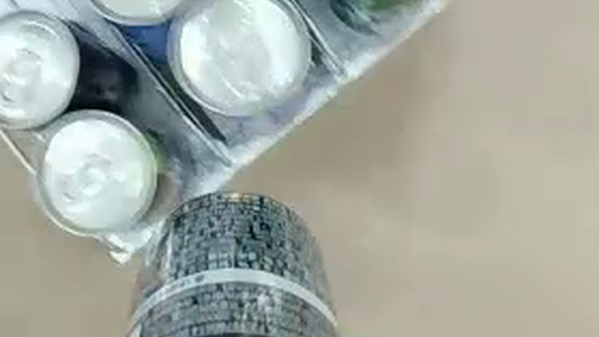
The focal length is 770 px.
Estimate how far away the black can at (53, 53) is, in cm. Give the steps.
Real size: about 4.3 cm
Opposite edges: (53, 18), (53, 119)
Size in the image = 119 - 18 = 101 px
Distance = focal length * real size / size in the image = 770 * 4.3 / 101 = 32.8 cm
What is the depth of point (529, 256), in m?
0.419
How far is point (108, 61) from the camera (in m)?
0.359
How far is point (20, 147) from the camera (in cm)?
44.7
